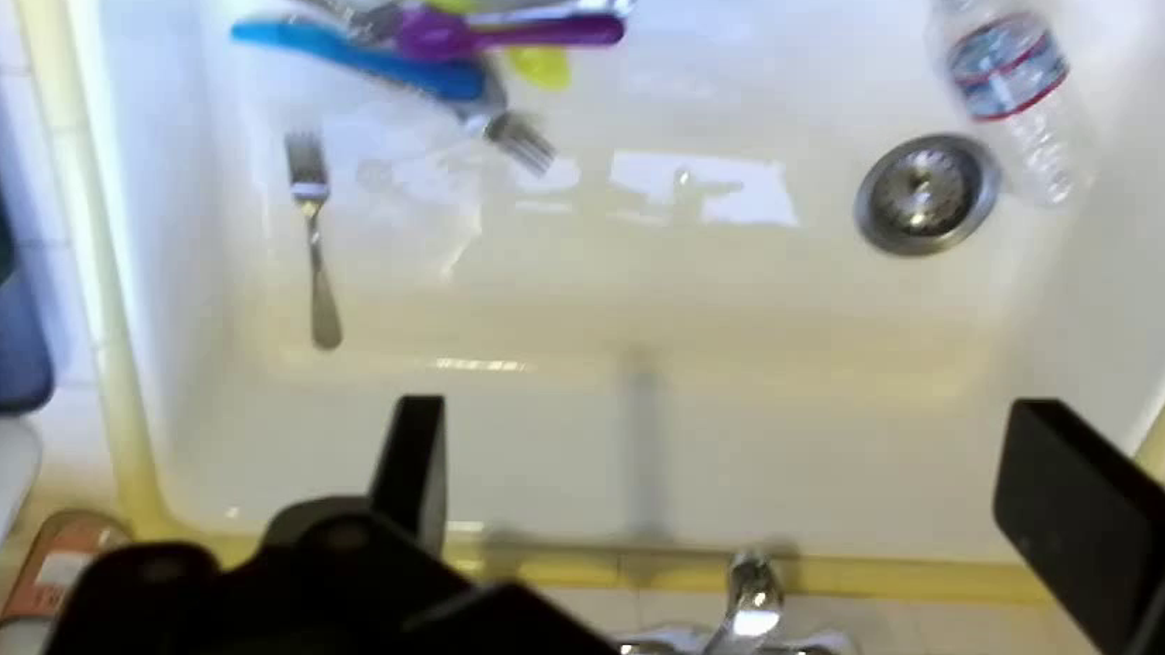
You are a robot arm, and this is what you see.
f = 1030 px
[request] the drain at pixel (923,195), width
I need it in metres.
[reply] 0.111 metres
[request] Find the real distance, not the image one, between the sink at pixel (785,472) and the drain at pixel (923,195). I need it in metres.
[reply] 0.248 metres
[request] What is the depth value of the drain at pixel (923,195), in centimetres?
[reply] 81.1 centimetres
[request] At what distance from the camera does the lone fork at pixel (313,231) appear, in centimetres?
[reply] 79.7 centimetres
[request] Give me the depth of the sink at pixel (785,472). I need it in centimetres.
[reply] 85.1 centimetres
